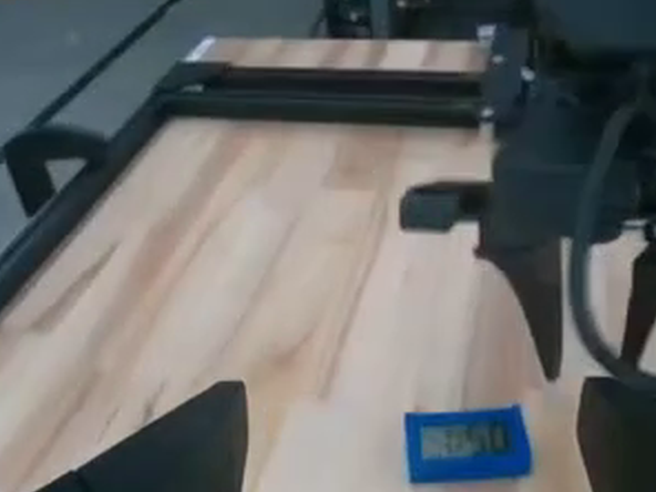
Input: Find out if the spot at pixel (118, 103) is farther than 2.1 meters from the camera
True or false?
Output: true
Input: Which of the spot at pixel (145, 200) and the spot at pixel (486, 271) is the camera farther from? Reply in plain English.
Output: The spot at pixel (145, 200), by depth.
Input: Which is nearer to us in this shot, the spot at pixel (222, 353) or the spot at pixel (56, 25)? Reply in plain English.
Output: The nearer one is the spot at pixel (222, 353).
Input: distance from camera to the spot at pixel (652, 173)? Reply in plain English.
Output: Close to 0.294 meters.
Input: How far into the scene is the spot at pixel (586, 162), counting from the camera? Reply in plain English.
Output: The spot at pixel (586, 162) sits about 0.275 meters away.
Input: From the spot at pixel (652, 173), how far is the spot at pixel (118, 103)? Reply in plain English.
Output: Approximately 2.772 meters.
